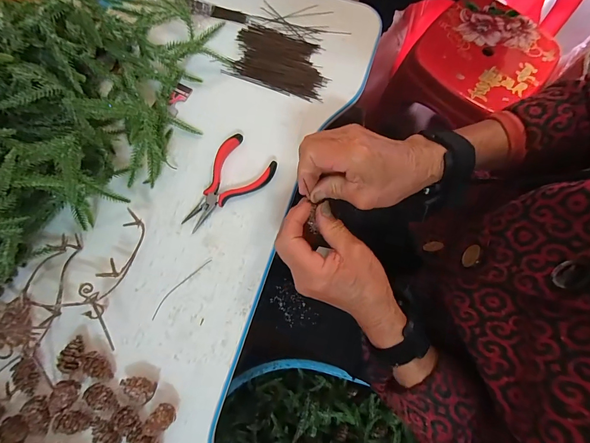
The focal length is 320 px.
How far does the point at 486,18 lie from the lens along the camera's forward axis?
2.262 ft

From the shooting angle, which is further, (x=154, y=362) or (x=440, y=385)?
(x=154, y=362)

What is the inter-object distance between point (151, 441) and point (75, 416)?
0.082 meters

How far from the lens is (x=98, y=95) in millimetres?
411

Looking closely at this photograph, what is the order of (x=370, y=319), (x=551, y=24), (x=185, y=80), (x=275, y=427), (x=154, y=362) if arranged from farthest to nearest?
1. (x=551, y=24)
2. (x=275, y=427)
3. (x=185, y=80)
4. (x=154, y=362)
5. (x=370, y=319)

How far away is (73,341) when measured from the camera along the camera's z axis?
1.113 feet

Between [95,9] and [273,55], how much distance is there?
0.716 ft

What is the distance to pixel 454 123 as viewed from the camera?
67.9 cm

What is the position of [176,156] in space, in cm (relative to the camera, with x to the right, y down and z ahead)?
(-15.0, -8.1, 40.1)

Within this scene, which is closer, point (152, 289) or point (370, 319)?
point (370, 319)

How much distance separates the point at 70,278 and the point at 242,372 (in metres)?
0.393

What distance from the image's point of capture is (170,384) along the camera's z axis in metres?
0.343

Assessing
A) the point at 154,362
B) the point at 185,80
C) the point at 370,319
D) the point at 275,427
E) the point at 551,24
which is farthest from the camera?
the point at 551,24

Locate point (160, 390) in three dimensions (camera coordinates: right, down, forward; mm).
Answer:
(-144, 182, 342)

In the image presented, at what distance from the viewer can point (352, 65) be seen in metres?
0.429

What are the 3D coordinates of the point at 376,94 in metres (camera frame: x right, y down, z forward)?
(0.290, -0.450, 1.126)

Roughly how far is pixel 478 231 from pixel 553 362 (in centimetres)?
13.9

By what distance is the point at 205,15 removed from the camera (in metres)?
0.442

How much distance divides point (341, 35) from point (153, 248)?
1.232 feet

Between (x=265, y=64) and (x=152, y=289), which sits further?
(x=265, y=64)

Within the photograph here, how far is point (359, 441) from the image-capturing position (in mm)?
645

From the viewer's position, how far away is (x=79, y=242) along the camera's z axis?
0.375m

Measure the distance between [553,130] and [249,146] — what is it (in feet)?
1.054
